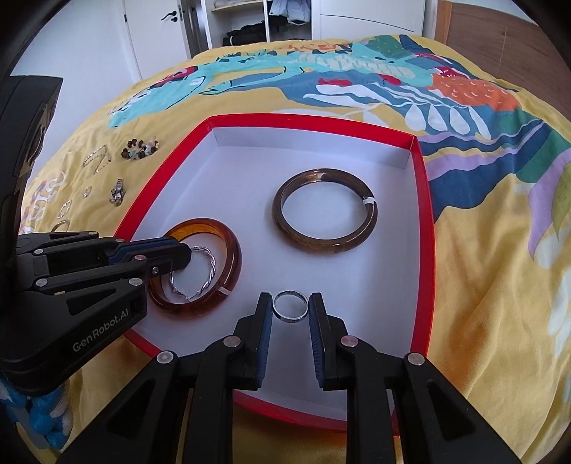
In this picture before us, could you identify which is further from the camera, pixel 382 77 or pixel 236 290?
pixel 382 77

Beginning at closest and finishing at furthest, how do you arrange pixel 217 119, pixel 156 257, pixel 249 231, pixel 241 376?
pixel 241 376, pixel 156 257, pixel 249 231, pixel 217 119

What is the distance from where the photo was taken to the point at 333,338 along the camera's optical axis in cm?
8.2

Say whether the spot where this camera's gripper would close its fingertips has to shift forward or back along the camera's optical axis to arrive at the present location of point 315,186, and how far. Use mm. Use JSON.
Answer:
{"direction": "forward", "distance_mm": 43}

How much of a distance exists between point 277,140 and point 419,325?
0.627 feet

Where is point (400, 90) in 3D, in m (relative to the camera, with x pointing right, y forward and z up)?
(0.207, 0.302, 0.289)

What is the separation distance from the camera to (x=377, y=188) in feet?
0.544

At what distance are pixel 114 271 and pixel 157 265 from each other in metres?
0.036

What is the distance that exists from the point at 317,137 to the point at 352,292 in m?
0.138

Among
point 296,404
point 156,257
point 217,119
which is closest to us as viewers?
point 296,404

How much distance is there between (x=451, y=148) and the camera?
7.57 inches

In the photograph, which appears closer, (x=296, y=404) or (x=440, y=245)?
(x=296, y=404)

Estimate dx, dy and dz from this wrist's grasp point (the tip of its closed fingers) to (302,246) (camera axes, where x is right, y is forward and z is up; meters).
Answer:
(0.007, 0.014, 0.035)

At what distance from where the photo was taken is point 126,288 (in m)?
0.075

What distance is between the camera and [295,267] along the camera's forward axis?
0.456 ft

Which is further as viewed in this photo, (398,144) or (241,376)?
(398,144)

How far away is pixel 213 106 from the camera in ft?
0.928

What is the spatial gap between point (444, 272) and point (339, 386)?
0.113 meters

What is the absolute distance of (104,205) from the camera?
0.193 metres

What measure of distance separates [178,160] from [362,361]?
0.663 feet

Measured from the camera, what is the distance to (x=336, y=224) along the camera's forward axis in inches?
5.96

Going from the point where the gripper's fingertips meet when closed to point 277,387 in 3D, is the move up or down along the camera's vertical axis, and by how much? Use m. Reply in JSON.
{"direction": "down", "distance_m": 0.043}

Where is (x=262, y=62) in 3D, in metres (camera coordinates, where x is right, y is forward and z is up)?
(-0.079, 0.454, 0.504)

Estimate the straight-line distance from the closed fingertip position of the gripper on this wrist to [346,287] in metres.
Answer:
0.034

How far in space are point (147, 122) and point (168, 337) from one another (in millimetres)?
380

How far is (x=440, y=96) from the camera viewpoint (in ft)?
0.978

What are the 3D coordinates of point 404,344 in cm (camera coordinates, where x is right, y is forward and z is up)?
(6.0, 9.6, -5.3)
